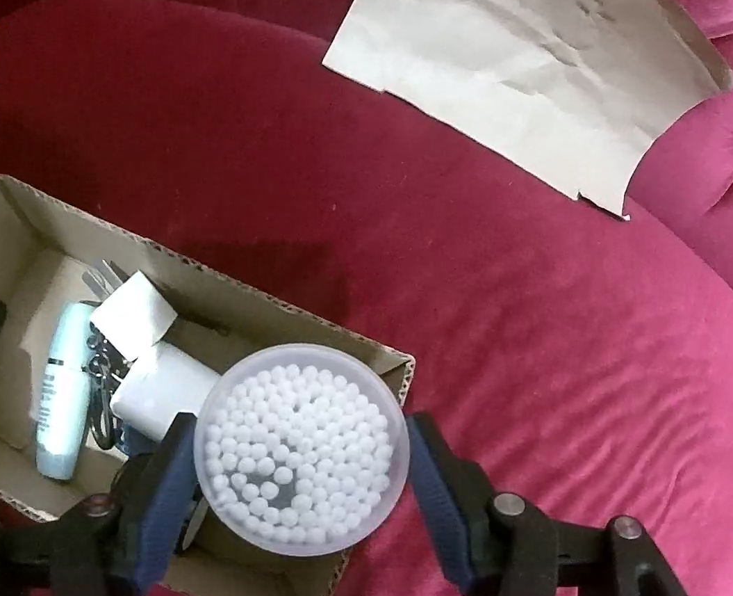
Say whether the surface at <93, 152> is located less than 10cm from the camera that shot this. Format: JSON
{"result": false}

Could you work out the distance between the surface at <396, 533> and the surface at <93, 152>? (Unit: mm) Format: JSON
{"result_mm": 303}

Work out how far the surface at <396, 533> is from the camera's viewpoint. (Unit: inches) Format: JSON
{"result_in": 8.3}

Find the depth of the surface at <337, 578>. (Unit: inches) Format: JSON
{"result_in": 5.1}

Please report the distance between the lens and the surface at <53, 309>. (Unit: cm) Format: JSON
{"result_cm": 18.7}

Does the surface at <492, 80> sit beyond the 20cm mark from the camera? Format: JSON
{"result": true}

